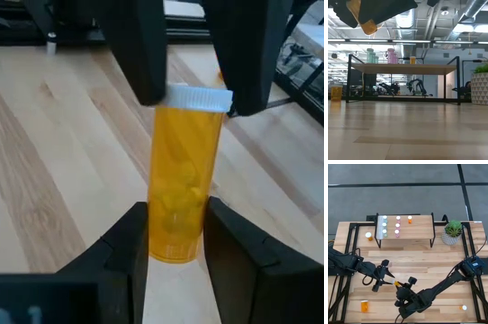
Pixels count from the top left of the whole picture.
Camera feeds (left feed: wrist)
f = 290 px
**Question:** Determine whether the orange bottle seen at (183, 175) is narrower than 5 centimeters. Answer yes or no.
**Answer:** Yes

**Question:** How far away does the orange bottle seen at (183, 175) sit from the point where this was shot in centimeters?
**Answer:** 9.8

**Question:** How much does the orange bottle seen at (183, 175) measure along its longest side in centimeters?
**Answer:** 6.4

